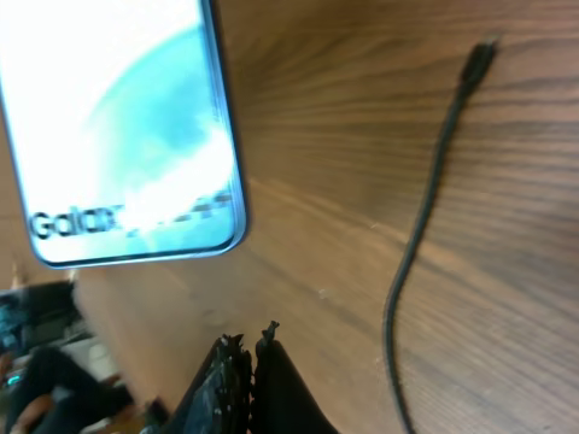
How much distance separates the camera from the point at (x=403, y=416), in centimeters? Use a full sentence. From where the picture was taken, the point at (x=403, y=416) is about 26.9 centimeters away.
How much distance separates the camera from the point at (x=200, y=47), in centimeters? Use a full sentence. From where the picture was taken, the point at (x=200, y=47) is about 9.2 centimeters away.
How much distance separates the camera from the point at (x=189, y=176), in centimeters? Use a full sentence. From where the picture was taken, the point at (x=189, y=176) is about 10.0 centimeters away.
How much distance separates the camera from the point at (x=560, y=17), in centimeters? Use a full sentence. From where the picture was taken, the point at (x=560, y=17) is about 19.5 centimeters away.
How much distance separates the camera from the point at (x=60, y=116), in centimeters? Use a full sentence. From where the picture was taken, the point at (x=60, y=116) is about 10.8 centimeters away.
How much distance separates the camera from the point at (x=191, y=168), in centimeters? Use a full sentence. From where the picture was taken, the point at (x=191, y=168) is about 9.9 centimeters away.
Tell me if the point at (x=287, y=256) is beyond 50 centimeters from the camera. No.
how far is it the point at (x=287, y=256) to the point at (x=60, y=116)
[centimeters] Use a full sentence. Going straight from the point at (x=287, y=256) to the point at (x=60, y=116) covers 24.7 centimeters.
